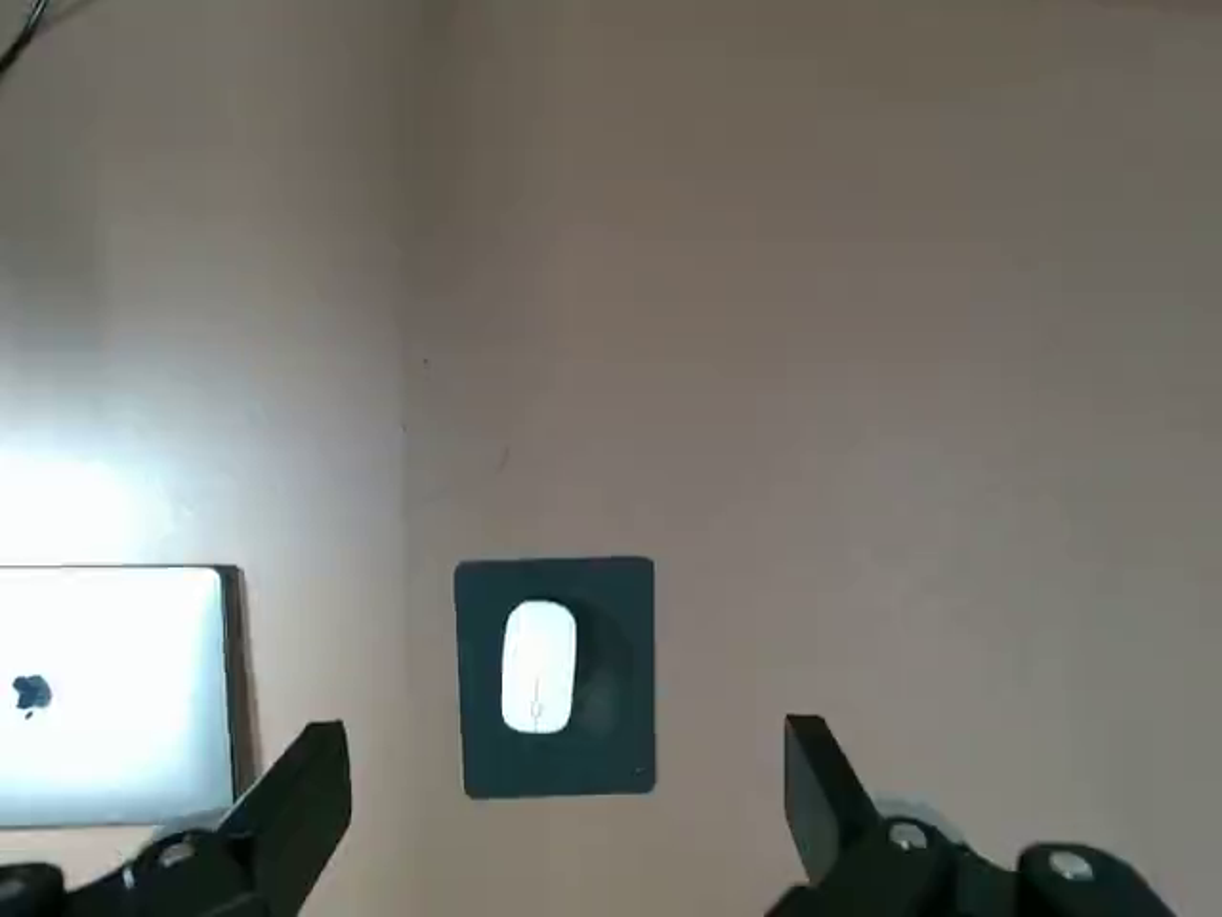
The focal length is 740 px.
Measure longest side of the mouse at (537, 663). 0.110 m
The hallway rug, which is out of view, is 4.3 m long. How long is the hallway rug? The hallway rug is 4.3 m long.
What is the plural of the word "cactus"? Cacti or cactuses
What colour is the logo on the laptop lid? Dark blue or black
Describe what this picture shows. A robot gripper's dark fingers reach over a plain surface with a computer mouse on a pad and a closed laptop at the left.
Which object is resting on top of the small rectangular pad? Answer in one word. Mouse
